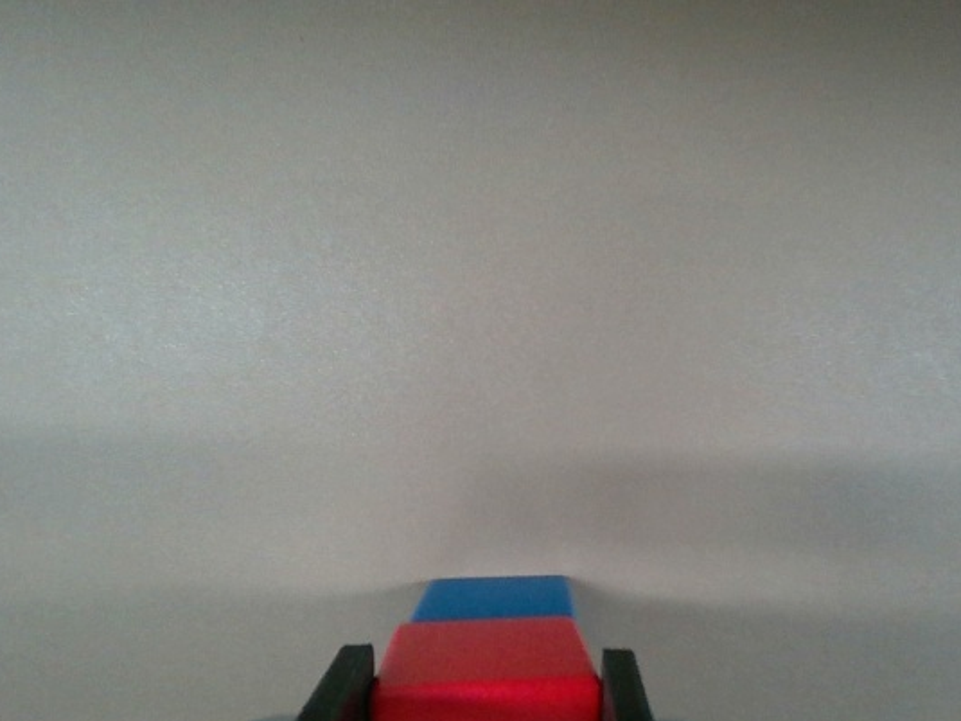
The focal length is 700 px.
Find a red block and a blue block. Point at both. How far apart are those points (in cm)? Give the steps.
Red block: pixel (487, 705), depth ~ 14.9 cm
Blue block: pixel (520, 594), depth ~ 22.7 cm
Difference in the image plane ~ 0.8 cm
Depth difference = 22.7 - 14.9 = 7.8 cm
Straight-line distance = sqrt(difference in the image plane**2 + depth difference**2) = sqrt(0.8**2 + 7.8**2) = 7.8 cm
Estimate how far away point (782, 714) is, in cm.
24.4
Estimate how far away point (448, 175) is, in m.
0.234
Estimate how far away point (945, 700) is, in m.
0.245
